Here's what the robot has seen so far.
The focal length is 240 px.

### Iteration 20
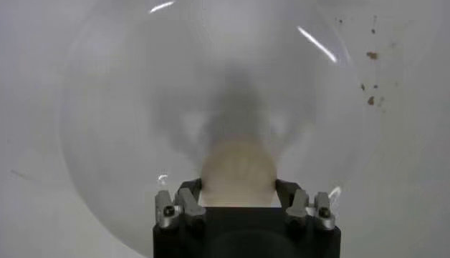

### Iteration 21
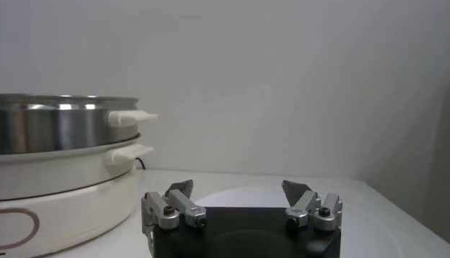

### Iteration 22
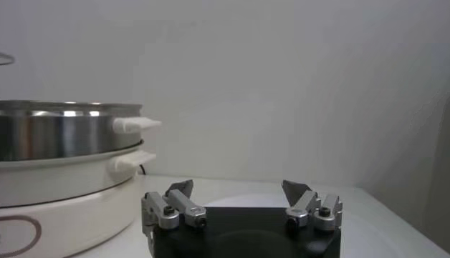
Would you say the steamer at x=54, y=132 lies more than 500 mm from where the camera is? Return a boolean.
false
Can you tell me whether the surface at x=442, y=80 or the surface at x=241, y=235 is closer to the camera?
the surface at x=241, y=235
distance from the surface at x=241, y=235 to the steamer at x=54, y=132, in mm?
290 mm
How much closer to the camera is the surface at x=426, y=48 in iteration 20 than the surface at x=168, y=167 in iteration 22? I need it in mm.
455 mm
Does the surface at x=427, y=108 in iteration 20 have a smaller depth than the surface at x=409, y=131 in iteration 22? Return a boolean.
true
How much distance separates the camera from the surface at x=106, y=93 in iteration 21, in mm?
750 mm
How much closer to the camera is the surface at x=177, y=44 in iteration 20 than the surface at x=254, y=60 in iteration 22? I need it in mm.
426 mm
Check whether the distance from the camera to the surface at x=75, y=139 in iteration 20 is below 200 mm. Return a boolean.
false
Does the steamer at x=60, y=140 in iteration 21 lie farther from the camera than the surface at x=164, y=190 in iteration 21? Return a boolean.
false
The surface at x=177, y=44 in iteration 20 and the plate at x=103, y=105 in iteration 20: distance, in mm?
100 mm
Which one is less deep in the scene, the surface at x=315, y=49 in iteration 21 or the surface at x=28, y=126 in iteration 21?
the surface at x=28, y=126 in iteration 21
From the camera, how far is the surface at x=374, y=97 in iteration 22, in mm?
654 mm
